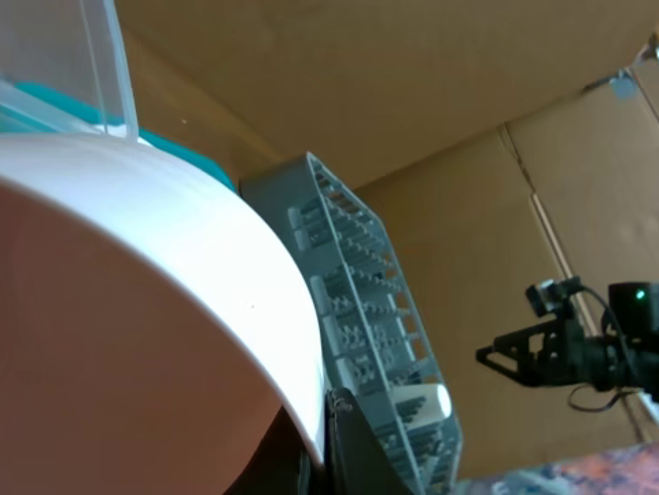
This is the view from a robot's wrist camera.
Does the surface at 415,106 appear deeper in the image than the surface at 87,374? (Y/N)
Y
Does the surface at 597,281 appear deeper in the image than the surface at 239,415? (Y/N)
Y
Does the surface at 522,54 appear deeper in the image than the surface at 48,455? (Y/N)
Y
